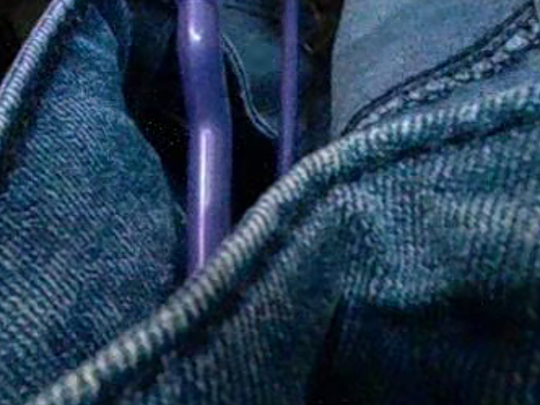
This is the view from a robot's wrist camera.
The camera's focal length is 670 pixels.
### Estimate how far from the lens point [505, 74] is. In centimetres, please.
Roughly 10.9 centimetres from the viewpoint.

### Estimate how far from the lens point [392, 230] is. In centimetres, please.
Roughly 6.4 centimetres from the viewpoint.

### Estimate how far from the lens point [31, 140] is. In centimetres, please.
Roughly 6.6 centimetres from the viewpoint.

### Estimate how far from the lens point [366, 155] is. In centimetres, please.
Roughly 6.3 centimetres from the viewpoint.

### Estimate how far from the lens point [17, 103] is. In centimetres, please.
Roughly 6.7 centimetres from the viewpoint.

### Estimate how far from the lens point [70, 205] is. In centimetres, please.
Roughly 6.8 centimetres from the viewpoint.

